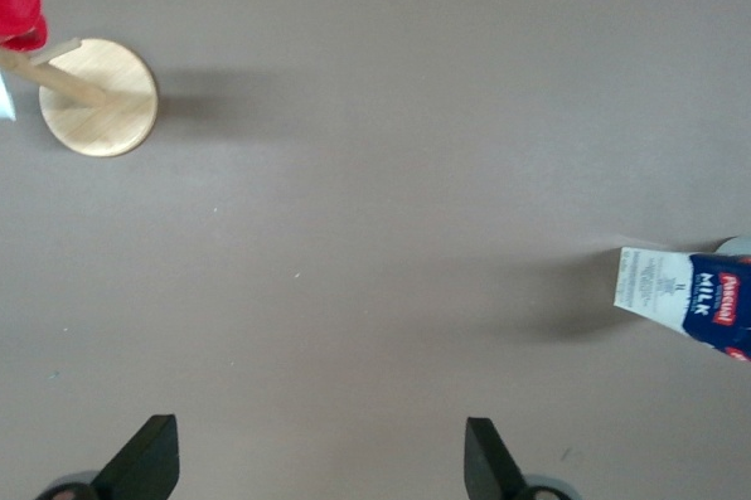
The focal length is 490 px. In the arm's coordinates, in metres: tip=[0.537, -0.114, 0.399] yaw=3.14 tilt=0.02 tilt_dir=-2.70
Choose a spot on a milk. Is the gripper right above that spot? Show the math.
Milk: pixel (698, 311)
Spot straight below the gripper: (335, 289)
Gap right in the picture ~ 0.340 m
Gap up in the picture ~ -0.013 m
Picture right, in the arm's axes = (cos(yaw), sin(yaw)) = (cos(3.14), sin(3.14)) = (-1.000, 0.002)
Picture up, in the arm's axes = (-sin(yaw), cos(yaw)) = (-0.002, -1.000)
Move = gap right * picture right + gap up * picture up = 0.340 * (-1.000, 0.002) + (-0.013) * (-0.002, -1.000) = (-0.340, 0.014) m
Target = tip + move = (0.537, -0.114) + (-0.340, 0.014) = (0.197, -0.100) m
Distance to move = sqrt((-0.340)**2 + 0.014**2) = 0.340 m
Lined up (within 0.02 m)? 0.340 >= 0.02, so no
